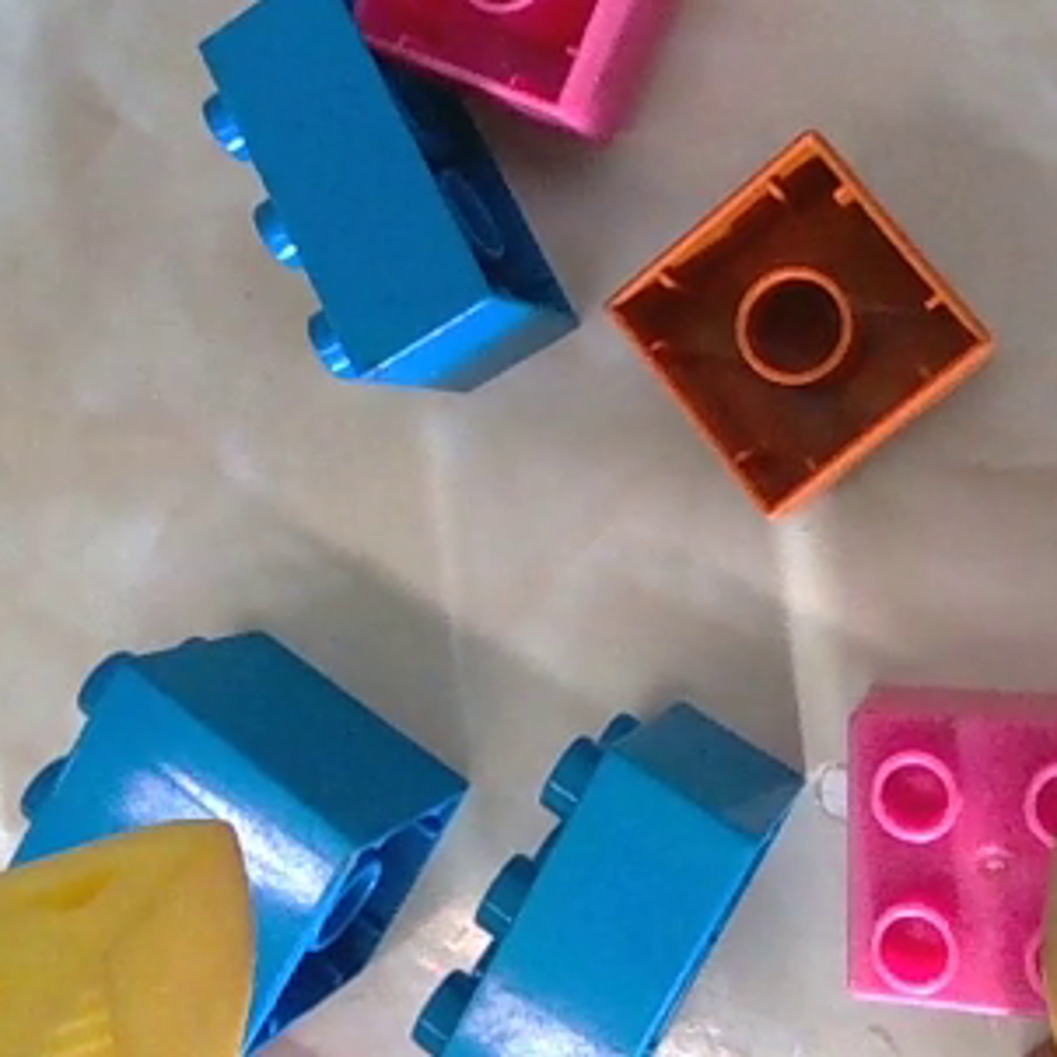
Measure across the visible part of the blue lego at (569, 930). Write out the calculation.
Real size ~ 2.4 cm
Edges: (494, 888), (683, 995)
Size in the image = sqrt((683 - 494)**2 + (995 - 888)**2) = 217 px
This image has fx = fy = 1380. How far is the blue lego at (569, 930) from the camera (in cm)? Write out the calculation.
Depth = focal length * real size / size in the image = 1380 * 2.4 / 217 = 15.3 cm
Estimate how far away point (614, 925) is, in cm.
14.6
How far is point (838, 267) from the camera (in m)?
0.157
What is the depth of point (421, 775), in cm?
18.0
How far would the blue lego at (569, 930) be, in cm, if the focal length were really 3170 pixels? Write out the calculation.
Depth = focal length * real size / size in the image = 3170 * 2.4 / 217 = 35.1 cm
